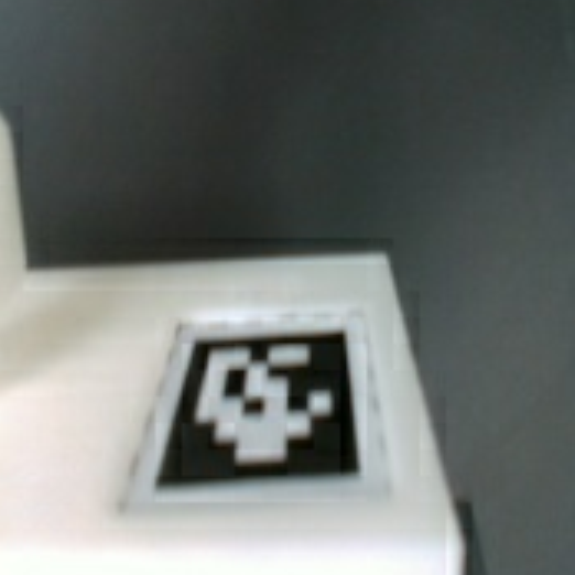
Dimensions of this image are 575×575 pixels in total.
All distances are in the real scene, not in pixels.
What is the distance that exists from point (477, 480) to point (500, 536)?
0.55 inches

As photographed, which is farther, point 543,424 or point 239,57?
point 543,424

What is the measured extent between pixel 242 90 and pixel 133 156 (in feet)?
0.092

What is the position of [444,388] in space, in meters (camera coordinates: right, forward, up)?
(0.044, 0.144, -0.016)

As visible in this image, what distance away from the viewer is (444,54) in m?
0.126

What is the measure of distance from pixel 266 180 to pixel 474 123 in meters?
0.053

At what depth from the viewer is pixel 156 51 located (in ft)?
0.407

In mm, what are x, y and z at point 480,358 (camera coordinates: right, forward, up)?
(54, 143, -11)

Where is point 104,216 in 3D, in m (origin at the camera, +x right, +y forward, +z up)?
(-0.045, 0.132, 0.010)

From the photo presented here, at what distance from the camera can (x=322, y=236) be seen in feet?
0.442

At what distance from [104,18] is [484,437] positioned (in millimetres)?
118

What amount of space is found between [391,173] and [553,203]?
0.144ft

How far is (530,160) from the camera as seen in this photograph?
132 millimetres

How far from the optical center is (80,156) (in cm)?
12.9

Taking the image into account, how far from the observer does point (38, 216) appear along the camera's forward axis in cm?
13.2

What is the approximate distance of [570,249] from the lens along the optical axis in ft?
0.448

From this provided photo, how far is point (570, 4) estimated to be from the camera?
124 millimetres

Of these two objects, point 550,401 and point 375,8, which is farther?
point 550,401

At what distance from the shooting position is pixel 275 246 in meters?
0.135
